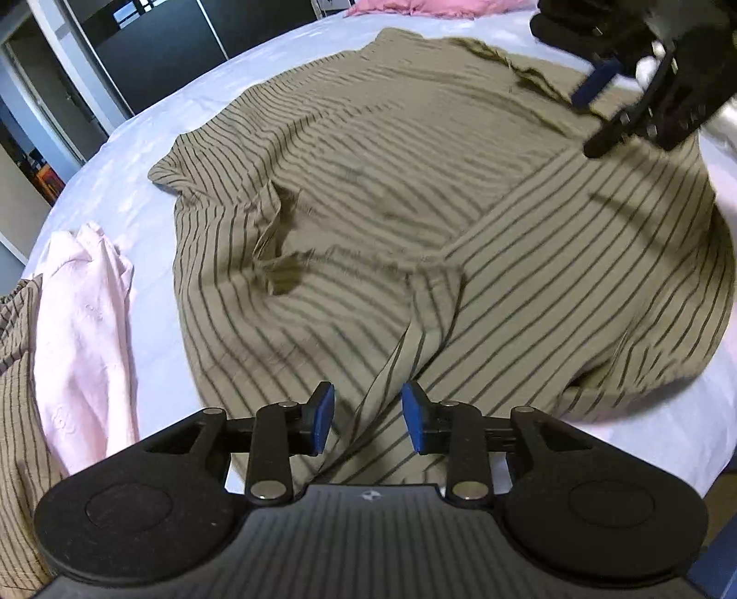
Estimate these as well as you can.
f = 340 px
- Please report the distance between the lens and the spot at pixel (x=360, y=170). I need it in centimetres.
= 29.5
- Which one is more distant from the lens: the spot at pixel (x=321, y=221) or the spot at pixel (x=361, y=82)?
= spot at pixel (x=361, y=82)
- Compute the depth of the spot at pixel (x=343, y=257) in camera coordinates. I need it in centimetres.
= 24.3
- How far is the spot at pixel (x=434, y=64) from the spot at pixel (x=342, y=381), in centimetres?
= 47.1
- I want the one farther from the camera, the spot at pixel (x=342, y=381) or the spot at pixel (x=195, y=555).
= spot at pixel (x=342, y=381)
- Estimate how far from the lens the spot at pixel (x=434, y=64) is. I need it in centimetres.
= 41.4
